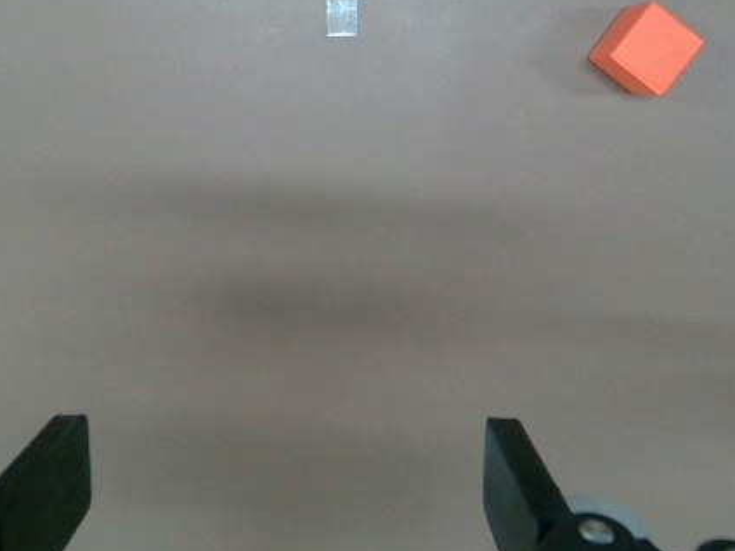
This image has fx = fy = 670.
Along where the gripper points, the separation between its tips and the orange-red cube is 331 mm.
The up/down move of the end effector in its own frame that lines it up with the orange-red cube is 130 mm up.
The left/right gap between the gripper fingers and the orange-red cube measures 238 mm to the right.
